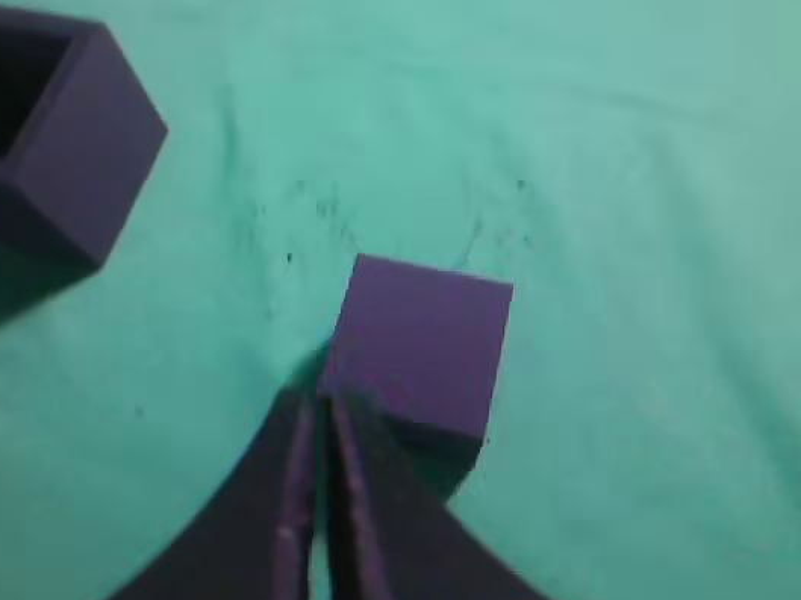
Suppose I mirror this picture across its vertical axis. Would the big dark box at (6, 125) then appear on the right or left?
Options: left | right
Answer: right
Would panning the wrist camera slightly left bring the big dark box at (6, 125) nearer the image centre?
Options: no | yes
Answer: yes
